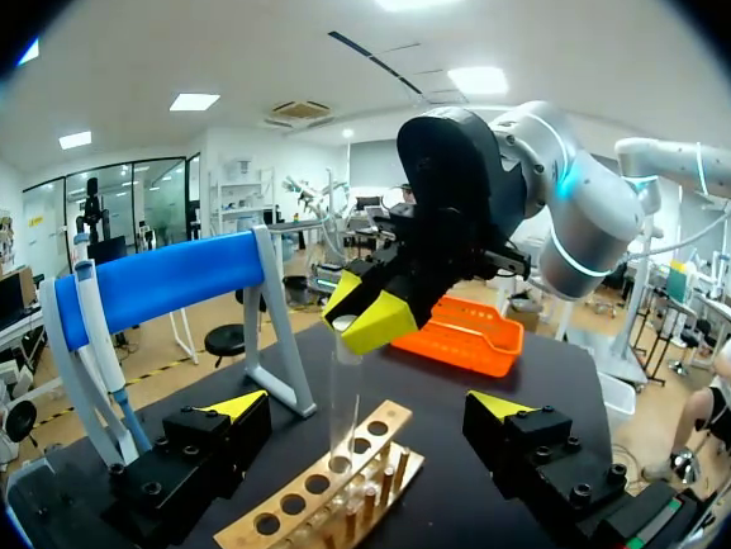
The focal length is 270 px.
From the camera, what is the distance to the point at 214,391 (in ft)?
1.273

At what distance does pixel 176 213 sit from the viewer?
4607mm

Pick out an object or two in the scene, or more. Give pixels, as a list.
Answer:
- test tube [346,397]

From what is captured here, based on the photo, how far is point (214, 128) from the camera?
368.6 centimetres

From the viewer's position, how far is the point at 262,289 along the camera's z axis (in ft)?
1.096

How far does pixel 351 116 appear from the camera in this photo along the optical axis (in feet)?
13.068

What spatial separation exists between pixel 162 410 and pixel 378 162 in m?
6.202

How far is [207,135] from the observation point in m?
3.640

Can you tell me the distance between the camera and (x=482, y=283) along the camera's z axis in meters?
3.606

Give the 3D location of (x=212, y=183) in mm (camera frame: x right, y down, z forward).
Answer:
(-2637, -1636, 3938)

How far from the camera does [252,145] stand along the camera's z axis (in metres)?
4.351

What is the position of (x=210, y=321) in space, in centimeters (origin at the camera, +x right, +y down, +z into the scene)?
(-151.2, 43.3, 229.2)

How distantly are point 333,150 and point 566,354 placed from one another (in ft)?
21.120

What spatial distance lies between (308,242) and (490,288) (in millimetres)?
3613

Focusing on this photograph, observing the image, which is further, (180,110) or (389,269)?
(180,110)

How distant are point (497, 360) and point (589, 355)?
350mm

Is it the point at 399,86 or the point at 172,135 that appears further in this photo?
the point at 172,135

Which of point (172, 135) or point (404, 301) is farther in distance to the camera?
point (172, 135)
